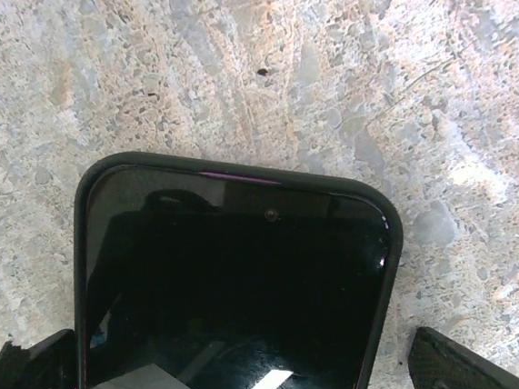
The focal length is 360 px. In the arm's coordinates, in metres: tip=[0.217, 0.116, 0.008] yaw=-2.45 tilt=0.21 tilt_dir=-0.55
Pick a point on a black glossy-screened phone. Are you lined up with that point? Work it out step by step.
Black glossy-screened phone: pixel (235, 300)
Where the gripper would land: (246, 348)
Error right in the image ≈ -0.002 m
Error up in the image ≈ 0.015 m
Image right, in the arm's axes = (cos(yaw), sin(yaw)) = (cos(-2.45), sin(-2.45)) = (-0.770, -0.638)
Image up, in the arm's axes = (-sin(yaw), cos(yaw)) = (0.638, -0.770)
Move = error right * image right + error up * image up = -0.002 * (-0.770, -0.638) + 0.015 * (0.638, -0.770) = (0.011, -0.010) m
New position = tip + move = (0.217, 0.116) + (0.011, -0.010) = (0.228, 0.106) m
Length of the move = sqrt(0.011^2 + (-0.010)^2) = 0.015 m
Lined up (within 0.02 m)? 0.015 < 0.02, so yes
